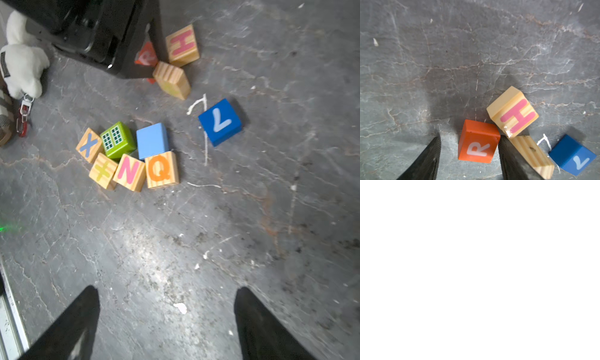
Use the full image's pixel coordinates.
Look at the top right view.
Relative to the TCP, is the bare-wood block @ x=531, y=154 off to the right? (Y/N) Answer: Y
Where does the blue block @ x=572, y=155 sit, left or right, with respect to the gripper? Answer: right
